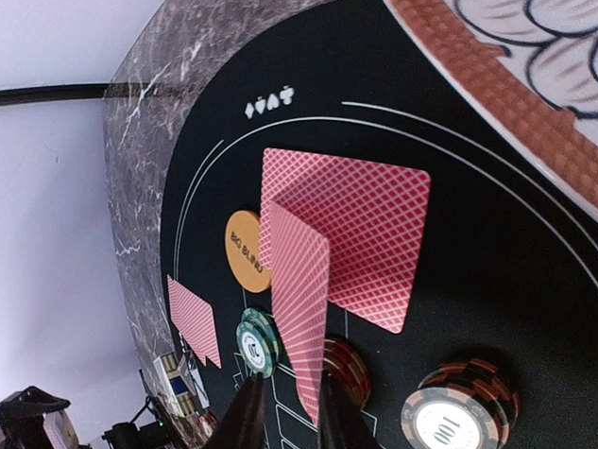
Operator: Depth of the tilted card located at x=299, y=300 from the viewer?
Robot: The depth is 14.5 centimetres.
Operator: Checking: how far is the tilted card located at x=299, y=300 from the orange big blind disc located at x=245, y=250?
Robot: Best guess: 5.7 centimetres.
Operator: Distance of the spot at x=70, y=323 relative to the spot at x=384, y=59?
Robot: Just about 82.4 centimetres.
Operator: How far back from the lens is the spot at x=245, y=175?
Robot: 18.2 centimetres, roughly.
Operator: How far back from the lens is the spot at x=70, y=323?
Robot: 61.4 centimetres, roughly.
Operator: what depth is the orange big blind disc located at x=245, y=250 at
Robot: Maybe 18.8 centimetres.
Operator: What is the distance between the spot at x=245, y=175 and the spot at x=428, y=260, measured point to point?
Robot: It comes to 11.5 centimetres.
